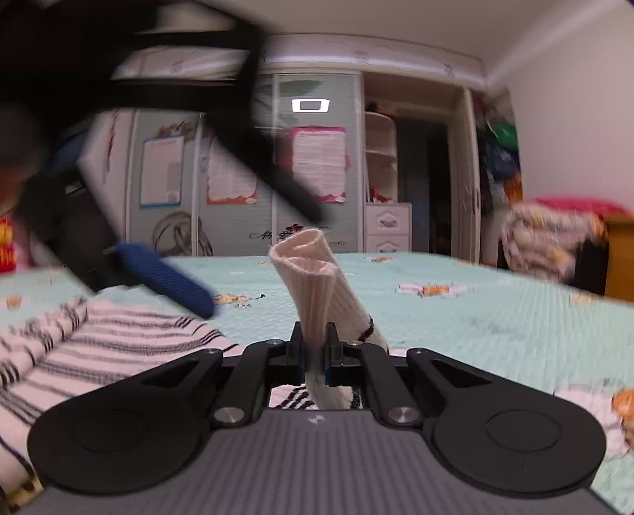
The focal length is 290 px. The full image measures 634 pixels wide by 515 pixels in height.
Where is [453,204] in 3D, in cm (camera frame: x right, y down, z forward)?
(152.2, -61.9, 308.0)

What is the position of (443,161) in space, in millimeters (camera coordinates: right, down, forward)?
(1799, -1413, 3831)

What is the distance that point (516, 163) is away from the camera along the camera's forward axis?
2.07m

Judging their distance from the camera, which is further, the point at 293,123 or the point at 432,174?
the point at 432,174

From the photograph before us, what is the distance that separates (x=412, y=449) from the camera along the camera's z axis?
0.05m

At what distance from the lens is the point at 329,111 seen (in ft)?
7.42

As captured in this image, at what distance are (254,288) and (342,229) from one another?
1.71m

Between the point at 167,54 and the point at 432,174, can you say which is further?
the point at 432,174

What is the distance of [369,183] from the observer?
249.7 centimetres

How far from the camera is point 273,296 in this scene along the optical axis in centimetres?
62.0

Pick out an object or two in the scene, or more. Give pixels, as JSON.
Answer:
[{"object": "wardrobe", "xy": [237, 170]}, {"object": "plain cuff", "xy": [309, 273]}]

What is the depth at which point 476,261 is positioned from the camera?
7.356ft

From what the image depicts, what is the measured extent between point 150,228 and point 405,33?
2.93m

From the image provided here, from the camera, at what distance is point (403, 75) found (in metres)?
2.21

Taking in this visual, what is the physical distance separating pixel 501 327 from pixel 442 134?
396.4 centimetres

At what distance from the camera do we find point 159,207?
7.502ft

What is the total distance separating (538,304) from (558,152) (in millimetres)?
1874
